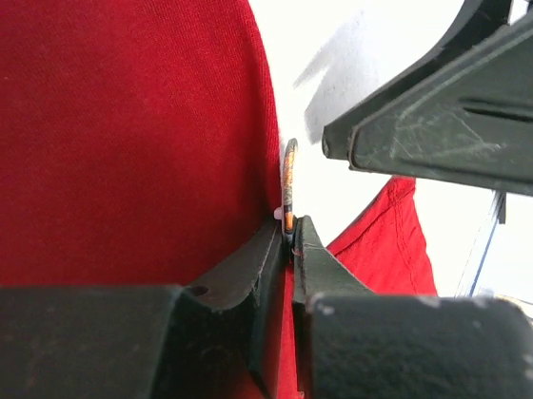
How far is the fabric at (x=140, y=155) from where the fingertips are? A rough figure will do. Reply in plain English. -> Close to 0.07 m.
